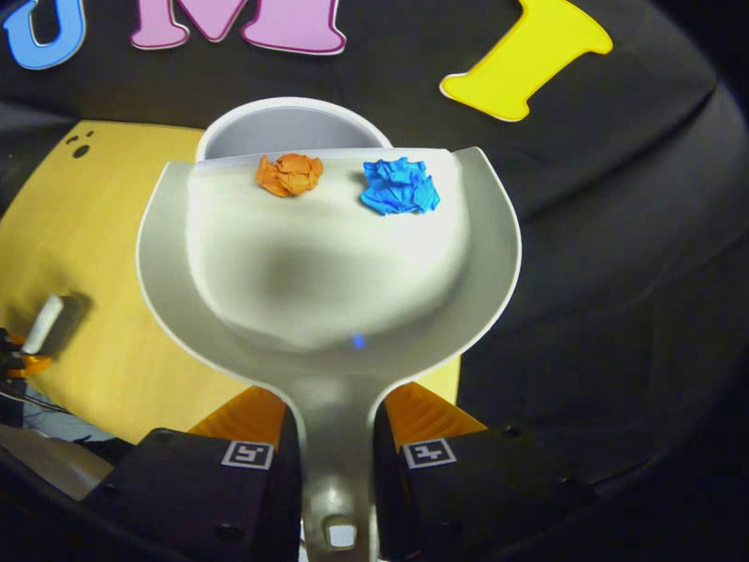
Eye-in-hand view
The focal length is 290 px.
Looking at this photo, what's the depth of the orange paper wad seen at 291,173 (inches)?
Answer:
7.0 inches.
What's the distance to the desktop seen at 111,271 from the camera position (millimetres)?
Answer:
403 millimetres.
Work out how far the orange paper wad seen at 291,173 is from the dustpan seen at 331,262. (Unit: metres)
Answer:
0.068 metres.
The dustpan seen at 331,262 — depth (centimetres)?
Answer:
17.0 centimetres.
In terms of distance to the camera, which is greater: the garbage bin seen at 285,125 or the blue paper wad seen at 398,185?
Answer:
The garbage bin.
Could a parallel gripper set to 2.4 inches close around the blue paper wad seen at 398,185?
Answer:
Yep.
